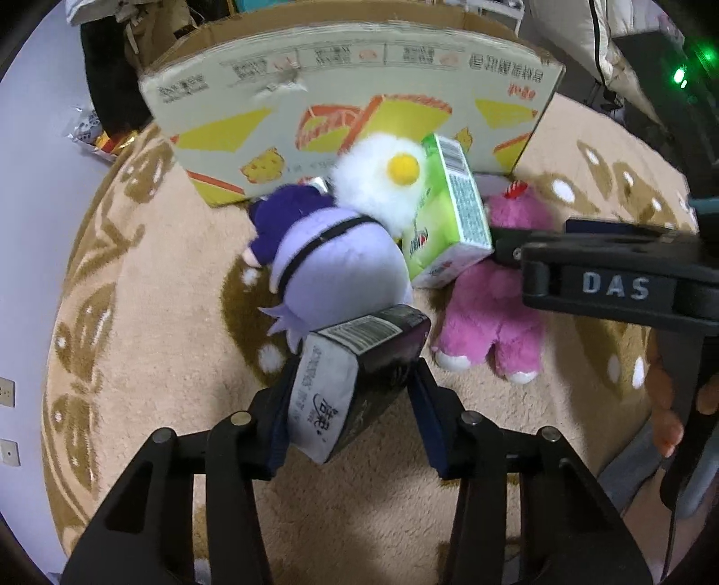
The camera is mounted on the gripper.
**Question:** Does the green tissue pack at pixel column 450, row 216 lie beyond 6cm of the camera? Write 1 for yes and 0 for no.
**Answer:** 1

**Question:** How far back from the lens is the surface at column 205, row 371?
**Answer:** 14.2cm

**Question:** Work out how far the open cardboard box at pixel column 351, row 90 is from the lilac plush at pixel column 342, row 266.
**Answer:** 9.2cm

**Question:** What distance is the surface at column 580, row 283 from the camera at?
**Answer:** 5.9cm

